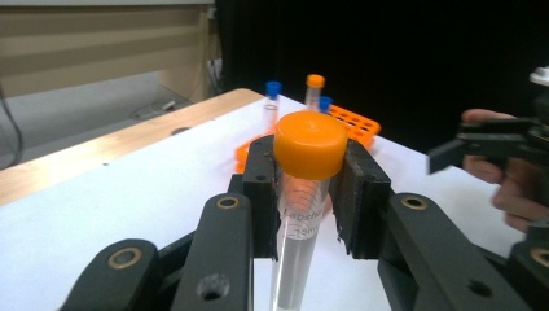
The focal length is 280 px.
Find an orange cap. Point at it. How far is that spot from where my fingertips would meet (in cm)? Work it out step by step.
Where the fingertips would meet: at (299, 160), depth ≈ 11.2 cm
Orange cap: at (310, 134), depth ≈ 8.8 cm
Ahead = object depth - fingertip depth = 8.8 - 11.2 = -2.4 cm
Right of the fingertips ≈ 0.1 cm
Down from the fingertips ≈ -0.9 cm
Distance = √(ahead² + right² + down²) = √((-2.4)² + 0.1² + (-0.9)²) = 2.6 cm
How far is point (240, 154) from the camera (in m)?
0.363
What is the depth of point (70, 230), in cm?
29.5
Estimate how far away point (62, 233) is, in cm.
29.1
